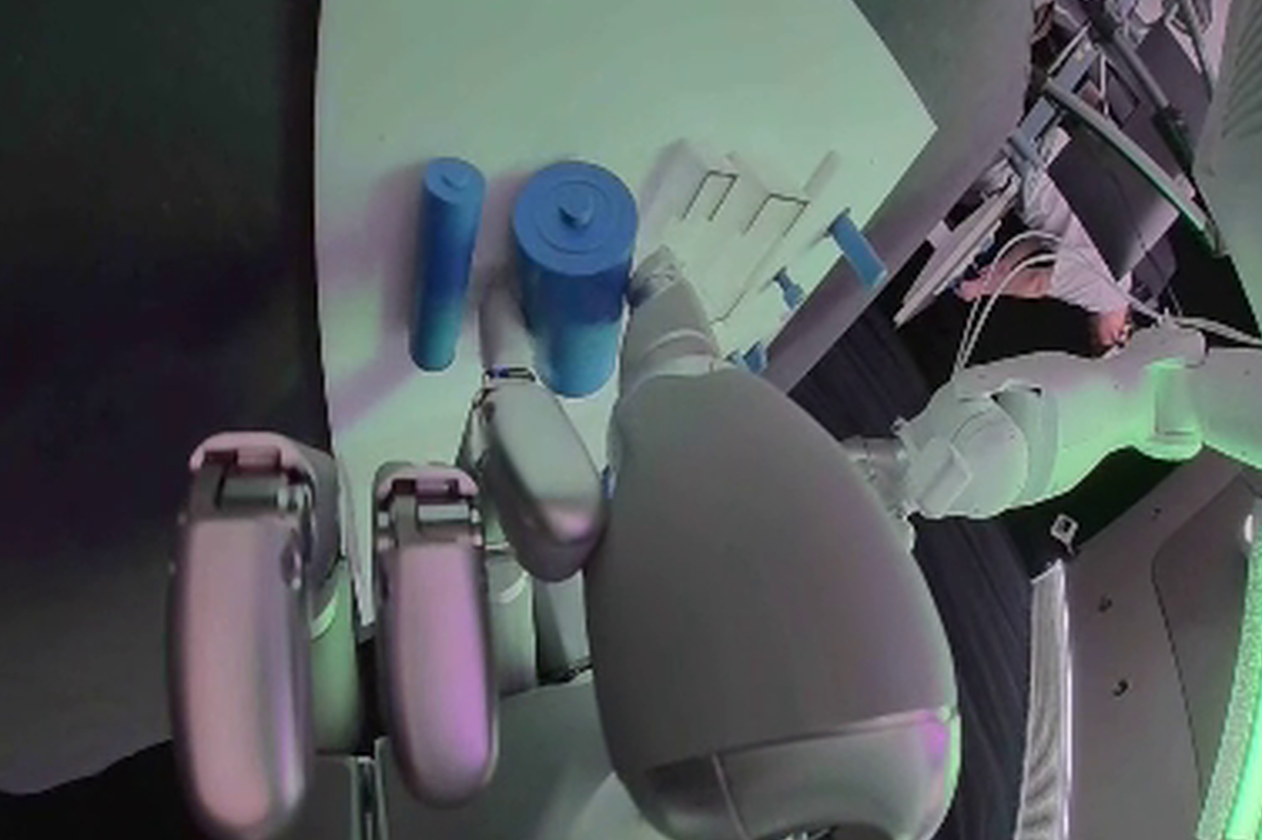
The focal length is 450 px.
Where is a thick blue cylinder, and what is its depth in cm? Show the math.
Pixel: (574, 269)
Opposite edges: (517, 279), (627, 279)
Apparent size = 627 - 517 = 110 px
Actual size ≈ 2.9 cm
Distance = focal length · actual size / apparent size = 450 · 2.9 / 110 = 11.9 cm
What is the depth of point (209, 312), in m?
0.083
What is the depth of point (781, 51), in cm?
13.2
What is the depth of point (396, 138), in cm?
8.5
